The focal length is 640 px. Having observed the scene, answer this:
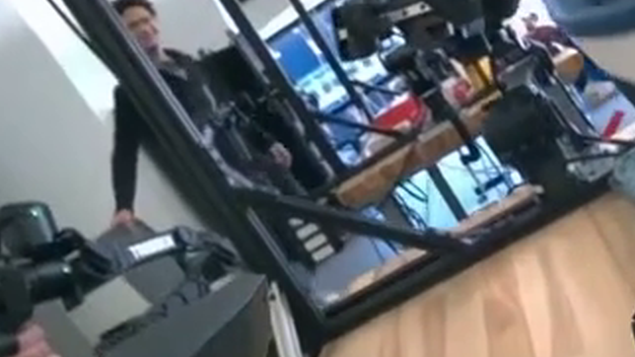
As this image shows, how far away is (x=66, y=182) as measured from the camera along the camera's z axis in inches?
164.91

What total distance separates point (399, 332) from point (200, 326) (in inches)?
27.20

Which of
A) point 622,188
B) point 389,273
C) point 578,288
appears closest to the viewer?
point 578,288

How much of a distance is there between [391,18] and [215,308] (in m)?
0.561

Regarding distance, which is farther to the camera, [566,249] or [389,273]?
[389,273]

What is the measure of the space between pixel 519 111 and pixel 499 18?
155 mm

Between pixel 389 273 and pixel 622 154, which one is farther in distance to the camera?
pixel 389 273

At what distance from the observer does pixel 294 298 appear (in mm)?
855

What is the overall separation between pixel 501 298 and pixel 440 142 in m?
1.331

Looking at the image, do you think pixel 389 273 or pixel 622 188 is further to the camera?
pixel 389 273

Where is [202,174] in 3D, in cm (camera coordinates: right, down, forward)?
(-13.9, -0.4, 82.1)

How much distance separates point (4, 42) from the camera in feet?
13.420

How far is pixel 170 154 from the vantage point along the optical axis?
32.06 inches

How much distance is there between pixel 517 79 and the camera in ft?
2.415

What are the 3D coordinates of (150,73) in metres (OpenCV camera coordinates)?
(-0.192, -0.122, 0.795)

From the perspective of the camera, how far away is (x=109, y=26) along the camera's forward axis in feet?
2.540

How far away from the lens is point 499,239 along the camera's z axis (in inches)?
30.77

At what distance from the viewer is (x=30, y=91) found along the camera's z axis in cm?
412.0

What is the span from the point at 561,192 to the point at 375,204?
1.307 meters

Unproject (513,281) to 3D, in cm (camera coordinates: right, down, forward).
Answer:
(21.4, 11.2, 67.5)

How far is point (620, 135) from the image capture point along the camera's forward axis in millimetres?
759

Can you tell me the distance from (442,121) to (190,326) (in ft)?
6.286

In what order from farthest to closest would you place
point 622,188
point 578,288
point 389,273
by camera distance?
1. point 389,273
2. point 622,188
3. point 578,288
